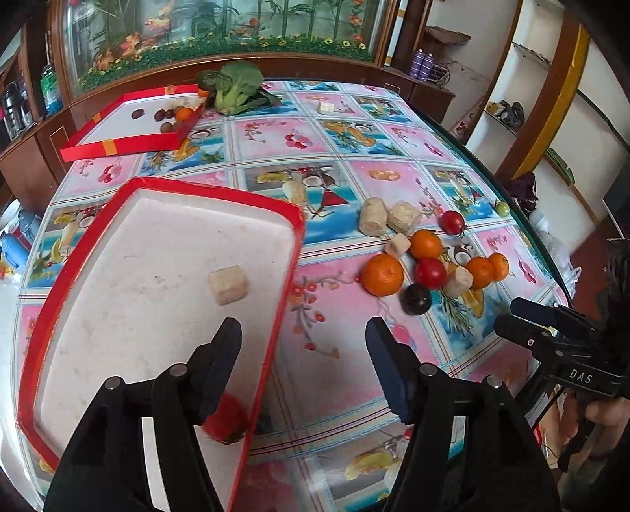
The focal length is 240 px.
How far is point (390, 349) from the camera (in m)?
0.086
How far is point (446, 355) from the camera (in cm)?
17.7
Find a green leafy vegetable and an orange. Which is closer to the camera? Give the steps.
Green leafy vegetable: at (236, 85), depth ~ 32.9 cm
Orange: at (383, 275), depth ~ 18.6 cm
Comparison: 18.6 < 32.9
Answer: orange
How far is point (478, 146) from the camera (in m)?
1.076
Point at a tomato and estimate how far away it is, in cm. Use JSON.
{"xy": [226, 420], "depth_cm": 11.2}
